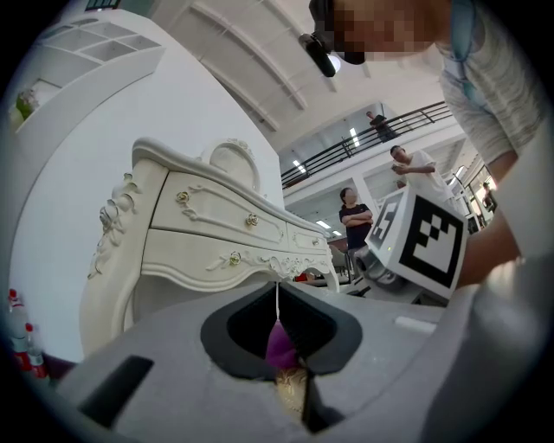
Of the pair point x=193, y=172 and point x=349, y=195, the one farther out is point x=349, y=195.
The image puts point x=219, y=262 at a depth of 221 millimeters.
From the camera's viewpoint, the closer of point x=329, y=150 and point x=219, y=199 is point x=219, y=199.
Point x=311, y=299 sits 71 millimeters from the camera.
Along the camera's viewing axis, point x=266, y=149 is 1460 millimeters out.
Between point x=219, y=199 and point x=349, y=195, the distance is 1661 millimeters.
